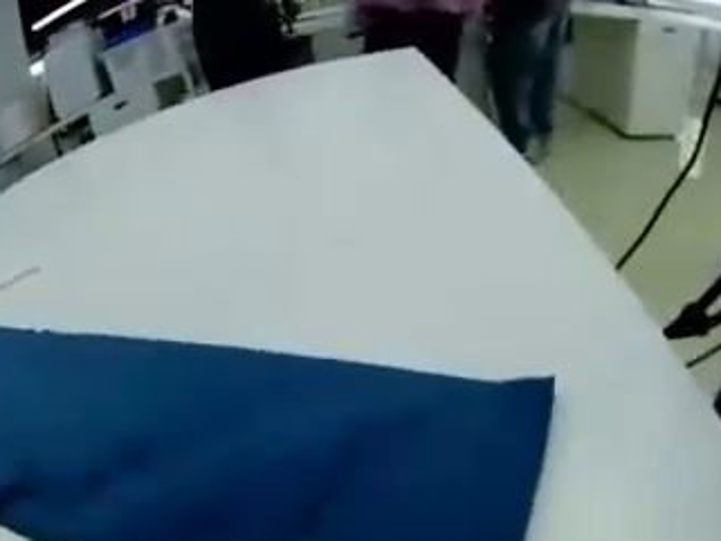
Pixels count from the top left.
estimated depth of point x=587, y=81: 258.5 cm
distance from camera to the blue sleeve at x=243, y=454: 16.9 cm
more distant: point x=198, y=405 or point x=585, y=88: Point x=585, y=88
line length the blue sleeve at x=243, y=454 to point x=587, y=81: 306.9 cm
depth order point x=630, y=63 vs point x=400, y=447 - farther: Point x=630, y=63
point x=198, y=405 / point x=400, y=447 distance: 9.6 cm
